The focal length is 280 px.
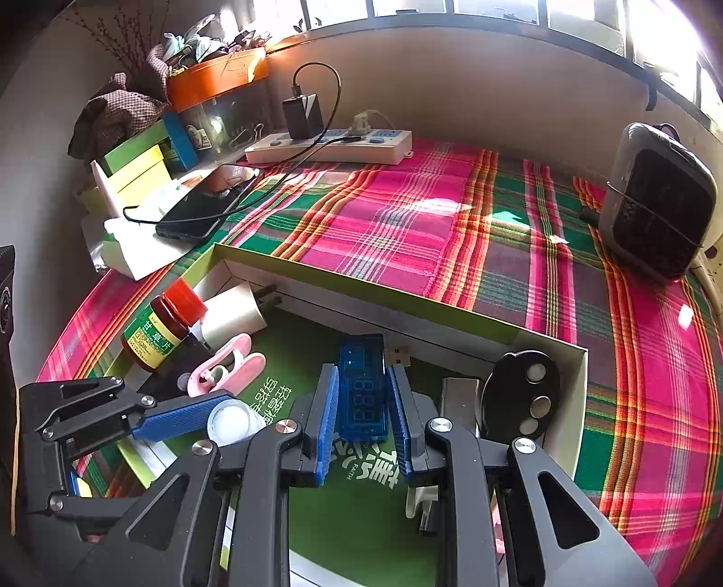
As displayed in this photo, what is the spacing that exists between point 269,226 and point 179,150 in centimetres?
42.3

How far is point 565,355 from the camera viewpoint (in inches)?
3.96

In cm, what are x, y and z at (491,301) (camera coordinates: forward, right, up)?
(16.5, 8.5, 0.1)

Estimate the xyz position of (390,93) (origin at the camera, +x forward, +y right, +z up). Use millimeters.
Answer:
(368, 51, 353)

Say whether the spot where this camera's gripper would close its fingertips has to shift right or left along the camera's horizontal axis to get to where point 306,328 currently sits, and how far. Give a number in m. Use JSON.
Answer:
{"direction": "left", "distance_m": 0.033}

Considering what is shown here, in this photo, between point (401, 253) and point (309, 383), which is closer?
point (309, 383)

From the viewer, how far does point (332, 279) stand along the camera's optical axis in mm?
148

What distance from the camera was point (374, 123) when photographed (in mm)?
341

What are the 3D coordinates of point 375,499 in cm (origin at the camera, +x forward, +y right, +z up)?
(10.2, 0.7, -8.8)

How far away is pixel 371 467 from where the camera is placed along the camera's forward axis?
112mm

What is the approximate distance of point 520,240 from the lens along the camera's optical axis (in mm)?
196

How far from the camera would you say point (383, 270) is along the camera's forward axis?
0.633 feet

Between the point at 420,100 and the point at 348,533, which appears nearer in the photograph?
the point at 348,533

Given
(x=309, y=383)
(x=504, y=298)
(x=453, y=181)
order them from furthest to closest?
(x=453, y=181) > (x=504, y=298) > (x=309, y=383)

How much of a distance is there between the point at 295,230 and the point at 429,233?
0.114 meters

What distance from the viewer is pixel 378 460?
0.114 metres

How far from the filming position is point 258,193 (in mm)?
302

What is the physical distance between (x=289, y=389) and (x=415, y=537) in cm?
10.0

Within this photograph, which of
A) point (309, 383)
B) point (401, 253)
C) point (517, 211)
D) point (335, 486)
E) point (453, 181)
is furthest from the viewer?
point (453, 181)

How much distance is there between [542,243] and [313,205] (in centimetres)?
21.0

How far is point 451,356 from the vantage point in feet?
0.451

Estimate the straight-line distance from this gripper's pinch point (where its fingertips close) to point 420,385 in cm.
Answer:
3.1

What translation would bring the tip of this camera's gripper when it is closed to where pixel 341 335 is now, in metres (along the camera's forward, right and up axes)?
(0.031, -0.011, 0.018)

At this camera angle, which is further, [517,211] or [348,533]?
[517,211]

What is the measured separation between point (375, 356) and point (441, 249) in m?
0.108

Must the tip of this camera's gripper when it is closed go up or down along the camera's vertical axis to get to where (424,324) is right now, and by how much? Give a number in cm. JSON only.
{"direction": "up", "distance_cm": 2.6}

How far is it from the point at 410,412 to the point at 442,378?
58 mm
